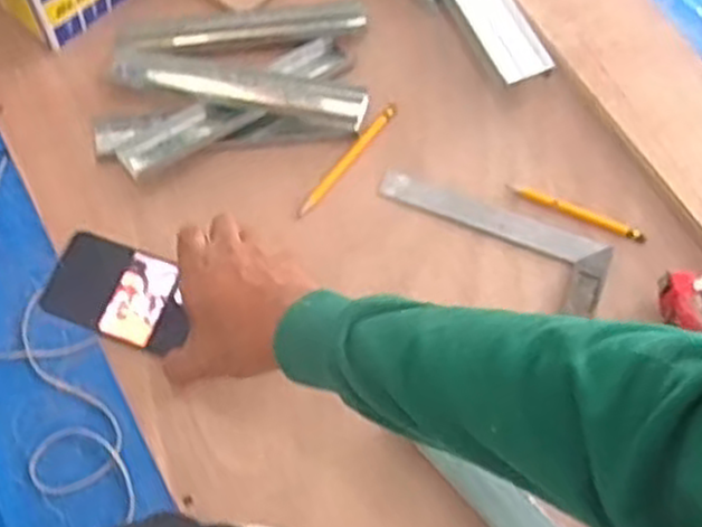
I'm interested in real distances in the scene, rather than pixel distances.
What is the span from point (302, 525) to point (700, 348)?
33.1cm

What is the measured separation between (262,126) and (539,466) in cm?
42.4

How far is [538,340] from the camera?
440 millimetres

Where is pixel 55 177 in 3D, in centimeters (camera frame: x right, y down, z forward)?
(-25.0, -7.3, 73.4)

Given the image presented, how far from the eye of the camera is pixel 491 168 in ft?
2.491

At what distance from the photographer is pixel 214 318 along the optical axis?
1.990ft

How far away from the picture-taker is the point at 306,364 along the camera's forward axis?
53.0 centimetres

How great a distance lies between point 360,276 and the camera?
2.339ft

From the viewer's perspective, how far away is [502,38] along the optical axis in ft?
2.532

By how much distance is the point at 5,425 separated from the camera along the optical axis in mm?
1307

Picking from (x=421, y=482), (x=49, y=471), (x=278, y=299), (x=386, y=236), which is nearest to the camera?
(x=278, y=299)

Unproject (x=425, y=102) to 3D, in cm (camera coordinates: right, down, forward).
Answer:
(6.6, -14.3, 77.8)

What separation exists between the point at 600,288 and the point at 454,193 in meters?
0.145

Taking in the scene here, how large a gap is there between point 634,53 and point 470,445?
1.574 feet

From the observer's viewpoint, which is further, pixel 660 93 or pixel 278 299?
pixel 660 93

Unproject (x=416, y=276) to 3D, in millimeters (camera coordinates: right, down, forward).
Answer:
(53, 11, 714)

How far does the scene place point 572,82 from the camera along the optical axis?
0.784 meters

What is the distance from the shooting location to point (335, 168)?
2.439 feet

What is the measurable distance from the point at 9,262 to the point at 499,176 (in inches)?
36.65

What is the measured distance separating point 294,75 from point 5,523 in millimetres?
856

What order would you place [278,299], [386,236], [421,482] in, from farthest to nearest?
[386,236] → [421,482] → [278,299]

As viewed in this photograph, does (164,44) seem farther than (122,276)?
Yes

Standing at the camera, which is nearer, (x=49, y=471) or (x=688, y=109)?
(x=688, y=109)
